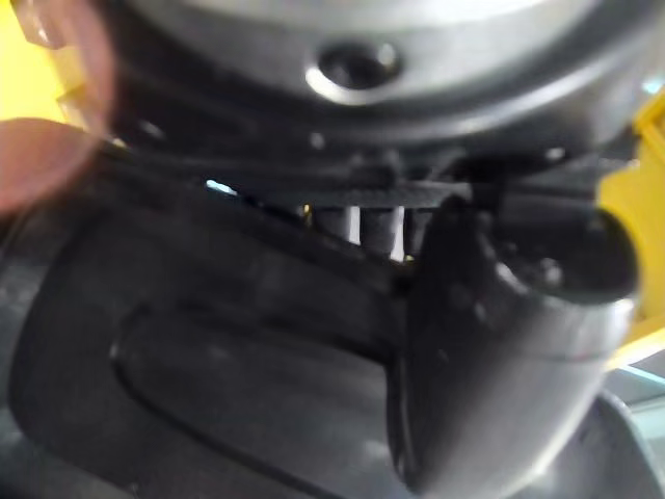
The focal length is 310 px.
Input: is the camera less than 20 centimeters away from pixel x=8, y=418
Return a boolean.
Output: True
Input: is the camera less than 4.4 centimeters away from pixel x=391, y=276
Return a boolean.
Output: False
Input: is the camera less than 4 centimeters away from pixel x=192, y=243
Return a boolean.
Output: False
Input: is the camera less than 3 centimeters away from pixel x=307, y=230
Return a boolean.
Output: False
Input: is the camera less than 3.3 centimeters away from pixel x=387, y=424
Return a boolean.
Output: False
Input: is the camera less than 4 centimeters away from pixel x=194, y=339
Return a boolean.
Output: False
